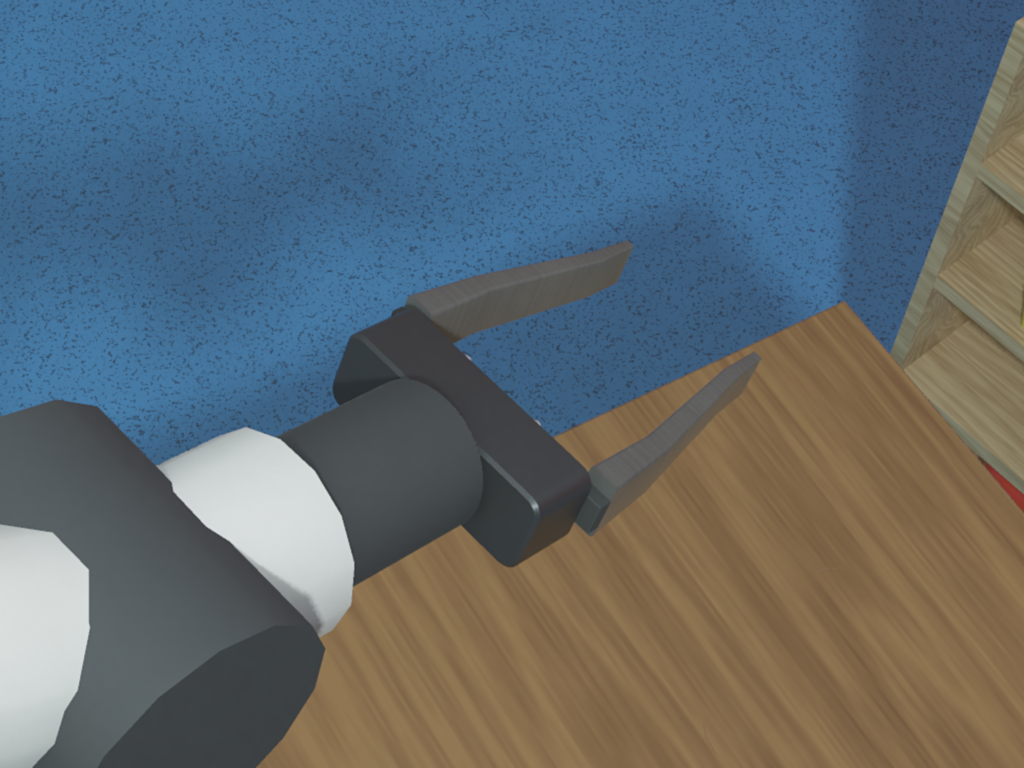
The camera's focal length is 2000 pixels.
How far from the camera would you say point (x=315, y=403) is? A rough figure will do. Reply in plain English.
Point (x=315, y=403) lies at roughly 202 centimetres from the camera.
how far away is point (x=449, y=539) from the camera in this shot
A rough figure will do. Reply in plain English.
The camera is separated from point (x=449, y=539) by 107 centimetres.
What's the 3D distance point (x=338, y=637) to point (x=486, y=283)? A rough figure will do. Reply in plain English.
The straight-line distance between point (x=338, y=637) and point (x=486, y=283) is 37 centimetres.
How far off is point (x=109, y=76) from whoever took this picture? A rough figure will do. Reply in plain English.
The depth at point (x=109, y=76) is 226 centimetres.
